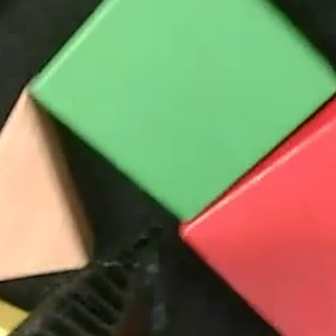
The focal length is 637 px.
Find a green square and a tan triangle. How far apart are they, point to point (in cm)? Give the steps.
Green square: at (186, 69), depth ≈ 10.4 cm
Tan triangle: at (10, 203), depth ≈ 11.5 cm
Gap across the image ≈ 3.9 cm
Depth gap = 11.5 − 10.4 = 1.1 cm
Straight-line distance = √(gap across the image² + depth gap²) = √(3.9² + 1.1²) = 4.1 cm
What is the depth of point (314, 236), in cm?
12.0
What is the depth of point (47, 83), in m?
0.105
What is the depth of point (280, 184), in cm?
11.5
